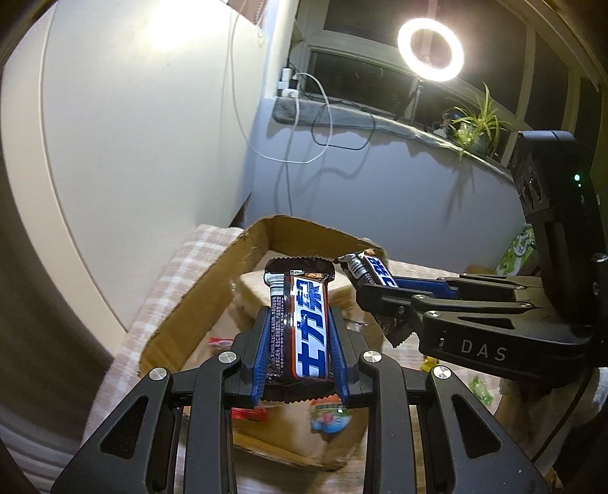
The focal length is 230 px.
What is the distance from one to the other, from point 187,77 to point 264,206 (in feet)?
1.91

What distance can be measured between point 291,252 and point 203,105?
0.27m

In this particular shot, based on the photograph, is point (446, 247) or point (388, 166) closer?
point (388, 166)

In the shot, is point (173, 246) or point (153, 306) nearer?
point (153, 306)

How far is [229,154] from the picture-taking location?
47.2cm

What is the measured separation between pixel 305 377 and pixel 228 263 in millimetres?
181

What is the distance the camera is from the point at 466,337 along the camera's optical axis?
6.4cm

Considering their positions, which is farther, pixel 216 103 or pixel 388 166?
pixel 388 166

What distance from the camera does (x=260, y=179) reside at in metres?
0.74

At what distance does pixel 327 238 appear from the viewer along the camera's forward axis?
1.011ft

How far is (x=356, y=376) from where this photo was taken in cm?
7.1

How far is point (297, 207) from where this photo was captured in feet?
2.58

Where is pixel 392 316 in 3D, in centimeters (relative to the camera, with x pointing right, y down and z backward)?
(5.4, 3.7, -12.5)

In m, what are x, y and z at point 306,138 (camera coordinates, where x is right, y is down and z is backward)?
(0.020, -0.340, -0.636)

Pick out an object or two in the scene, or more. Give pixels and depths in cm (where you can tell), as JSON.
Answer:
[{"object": "potted plant", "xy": [477, 122], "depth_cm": 52.9}, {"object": "box", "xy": [213, 274], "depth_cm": 22.4}, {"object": "chocolate bar", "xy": [304, 323], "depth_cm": 10.7}, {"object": "ring light", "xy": [430, 49]}]

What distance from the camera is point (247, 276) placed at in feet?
0.77

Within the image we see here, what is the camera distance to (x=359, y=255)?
0.539 feet

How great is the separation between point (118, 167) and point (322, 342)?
233mm
